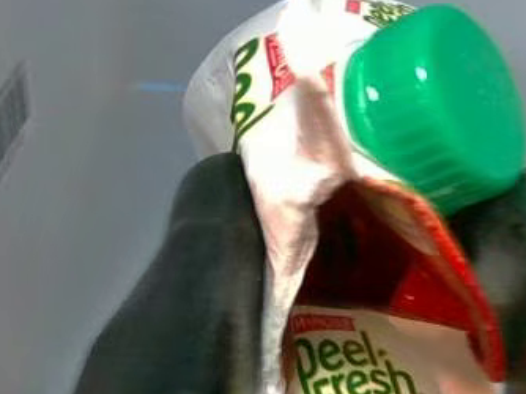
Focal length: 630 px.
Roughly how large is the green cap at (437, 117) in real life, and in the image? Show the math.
True size ~ 2.5 cm
Endpoints: (389, 20), (479, 200)
Apparent size = sqrt((479 - 389)**2 + (200 - 20)**2) = 201 px
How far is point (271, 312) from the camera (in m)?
0.076
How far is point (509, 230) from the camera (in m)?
0.077
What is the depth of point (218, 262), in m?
0.066
